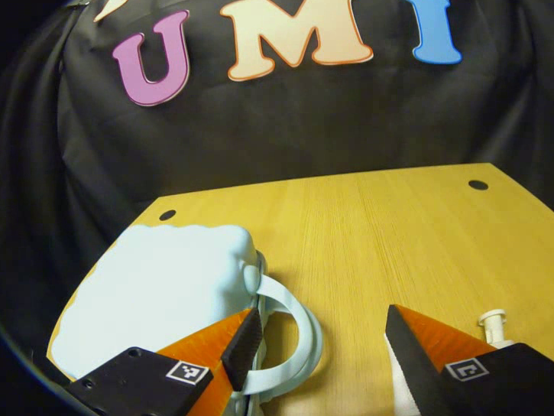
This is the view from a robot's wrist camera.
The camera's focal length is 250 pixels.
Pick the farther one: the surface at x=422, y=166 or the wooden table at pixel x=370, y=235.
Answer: The surface at x=422, y=166.
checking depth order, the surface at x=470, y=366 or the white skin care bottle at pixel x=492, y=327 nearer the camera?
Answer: The surface at x=470, y=366.
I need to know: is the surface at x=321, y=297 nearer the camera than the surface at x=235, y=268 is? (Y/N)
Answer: N.
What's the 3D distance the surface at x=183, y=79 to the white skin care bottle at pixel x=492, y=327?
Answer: 81.9 cm.
